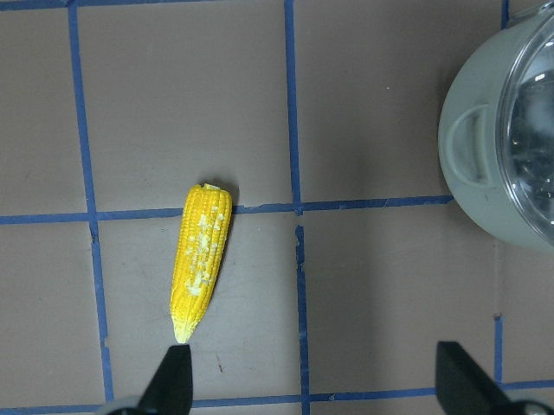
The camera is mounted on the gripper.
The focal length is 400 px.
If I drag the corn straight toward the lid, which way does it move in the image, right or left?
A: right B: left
A
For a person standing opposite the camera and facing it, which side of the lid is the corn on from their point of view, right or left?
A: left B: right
B
